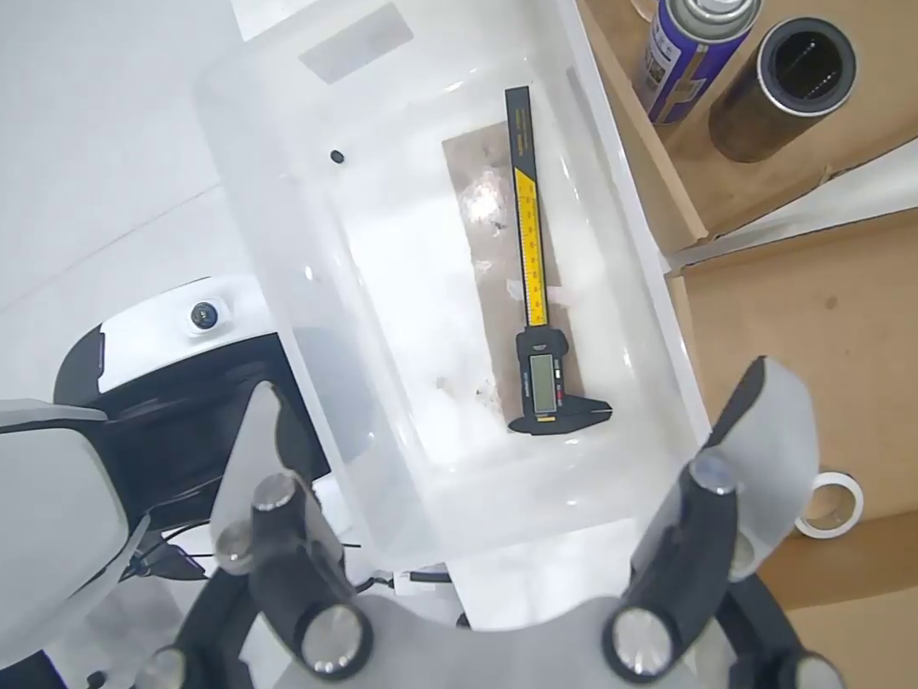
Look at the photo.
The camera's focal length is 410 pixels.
Q1. Starting at the middle of the photo, does the path to the brown cardboard box at [892, 6] head towards or away from the right border?
Options: away from | towards
A1. towards

Q2. If a pan meant to centre the black cylinder at [801, 74] went the right way but far too far, which edge of the view would the black cylinder at [801, 74] drift toward, left or right?
Options: left | right
A2. left

